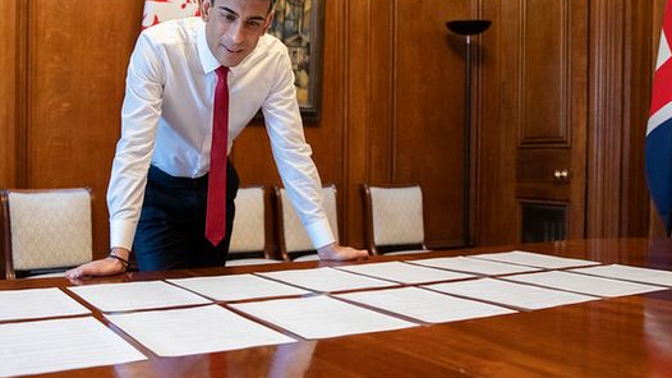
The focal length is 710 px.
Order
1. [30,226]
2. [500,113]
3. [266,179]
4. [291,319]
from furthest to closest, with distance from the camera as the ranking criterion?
[500,113], [266,179], [30,226], [291,319]

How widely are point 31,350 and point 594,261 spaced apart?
1.62 metres

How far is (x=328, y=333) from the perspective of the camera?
1.15 meters

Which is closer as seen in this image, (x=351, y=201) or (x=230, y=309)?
(x=230, y=309)

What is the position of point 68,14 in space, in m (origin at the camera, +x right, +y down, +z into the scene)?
(-1.44, -0.94, 3.71)

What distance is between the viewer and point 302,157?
8.28 ft

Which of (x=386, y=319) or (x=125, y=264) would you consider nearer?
(x=386, y=319)

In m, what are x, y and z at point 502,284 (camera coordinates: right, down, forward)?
(0.38, 0.22, 1.68)

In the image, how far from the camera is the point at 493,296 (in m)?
1.51

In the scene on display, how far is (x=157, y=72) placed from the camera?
227 centimetres

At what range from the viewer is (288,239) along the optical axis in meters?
4.24

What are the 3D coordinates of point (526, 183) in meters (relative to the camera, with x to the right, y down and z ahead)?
(1.30, -0.04, 4.97)

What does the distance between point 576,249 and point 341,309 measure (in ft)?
4.31

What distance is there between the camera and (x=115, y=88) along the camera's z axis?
3.86 meters

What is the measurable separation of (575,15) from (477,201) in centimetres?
151

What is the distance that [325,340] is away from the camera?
1.10 metres

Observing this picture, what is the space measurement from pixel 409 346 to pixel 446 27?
170 inches

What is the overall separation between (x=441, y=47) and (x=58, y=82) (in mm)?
2676

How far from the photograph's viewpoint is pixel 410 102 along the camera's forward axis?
4987 mm

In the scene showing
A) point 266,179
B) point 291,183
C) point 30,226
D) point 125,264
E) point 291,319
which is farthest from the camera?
point 266,179

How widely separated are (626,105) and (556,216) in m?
0.87

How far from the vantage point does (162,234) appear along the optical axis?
2.38 meters

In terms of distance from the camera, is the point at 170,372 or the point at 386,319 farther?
the point at 386,319
